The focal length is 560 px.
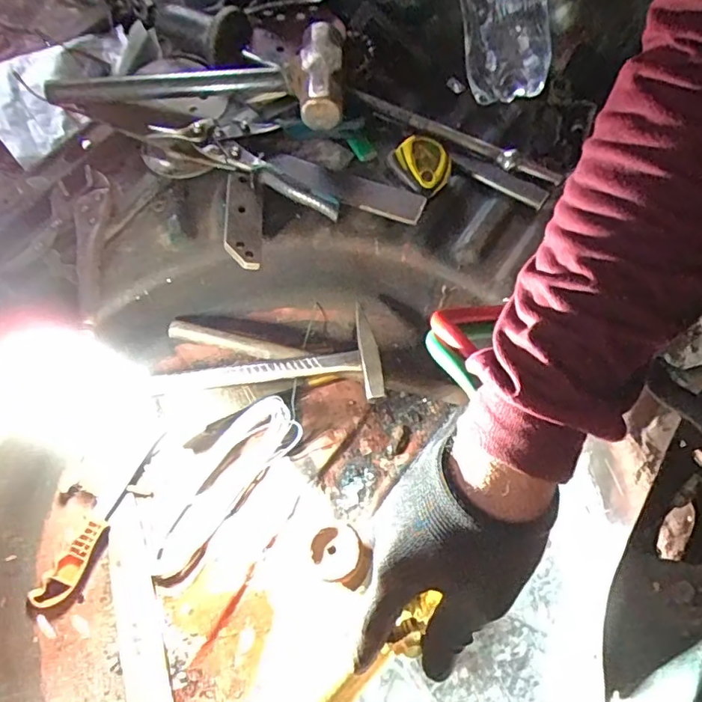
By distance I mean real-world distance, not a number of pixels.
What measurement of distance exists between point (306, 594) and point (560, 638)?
25.3 cm

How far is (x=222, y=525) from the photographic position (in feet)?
2.000

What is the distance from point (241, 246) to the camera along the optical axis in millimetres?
589

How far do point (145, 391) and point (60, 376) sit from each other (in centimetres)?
8.7

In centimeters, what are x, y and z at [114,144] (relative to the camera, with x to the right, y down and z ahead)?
(-28.2, -24.6, 66.6)

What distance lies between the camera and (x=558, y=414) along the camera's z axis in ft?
0.890

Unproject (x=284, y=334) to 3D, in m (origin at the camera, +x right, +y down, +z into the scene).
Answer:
(-0.085, -0.020, 0.708)

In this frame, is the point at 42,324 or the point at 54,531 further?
the point at 54,531

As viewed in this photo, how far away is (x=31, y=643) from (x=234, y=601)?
199 mm

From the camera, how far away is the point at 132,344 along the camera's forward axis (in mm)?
662

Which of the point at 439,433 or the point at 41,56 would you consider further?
the point at 41,56

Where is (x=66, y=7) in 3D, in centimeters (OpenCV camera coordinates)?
(-82.5, -99.9, 162.5)

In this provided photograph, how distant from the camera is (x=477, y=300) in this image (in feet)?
2.038

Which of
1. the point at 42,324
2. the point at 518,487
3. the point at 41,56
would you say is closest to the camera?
the point at 518,487

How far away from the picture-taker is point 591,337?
0.900 ft

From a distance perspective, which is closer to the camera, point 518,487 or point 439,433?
point 518,487

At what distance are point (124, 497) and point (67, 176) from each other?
1.223 feet

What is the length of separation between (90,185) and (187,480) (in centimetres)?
35.4

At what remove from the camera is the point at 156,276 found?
61.3 cm

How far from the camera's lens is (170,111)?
695mm

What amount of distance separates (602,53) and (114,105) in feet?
1.969

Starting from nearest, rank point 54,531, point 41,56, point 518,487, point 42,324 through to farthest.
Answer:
point 518,487 → point 42,324 → point 54,531 → point 41,56

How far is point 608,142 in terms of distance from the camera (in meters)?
0.286
